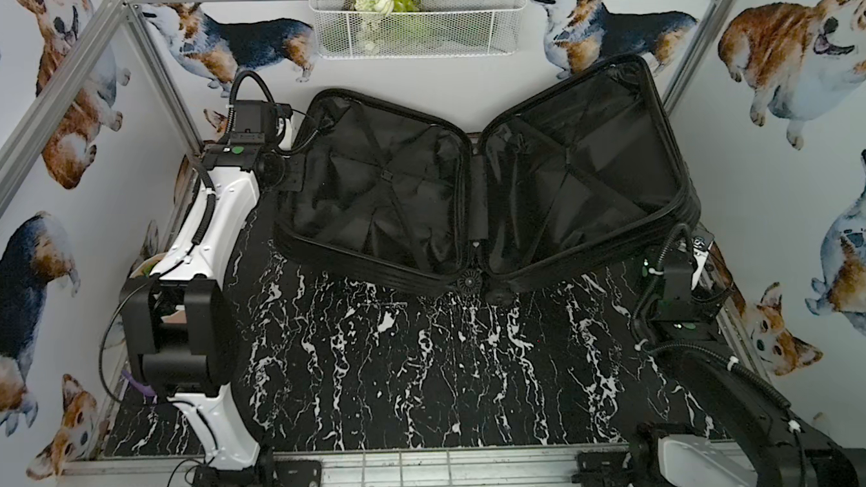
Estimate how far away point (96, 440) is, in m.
0.847
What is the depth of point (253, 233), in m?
1.070
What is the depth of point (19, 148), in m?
0.660
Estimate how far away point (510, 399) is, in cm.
84.2
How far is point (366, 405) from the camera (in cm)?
83.1
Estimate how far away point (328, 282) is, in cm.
98.9
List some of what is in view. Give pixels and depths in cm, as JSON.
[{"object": "white wire mesh basket", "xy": [348, 25], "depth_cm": 87.6}]
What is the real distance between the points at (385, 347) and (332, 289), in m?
0.164
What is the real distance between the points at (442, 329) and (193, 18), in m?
0.812
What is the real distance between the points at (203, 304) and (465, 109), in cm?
89.3
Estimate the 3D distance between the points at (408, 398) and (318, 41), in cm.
67.6
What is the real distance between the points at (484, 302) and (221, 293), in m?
0.583
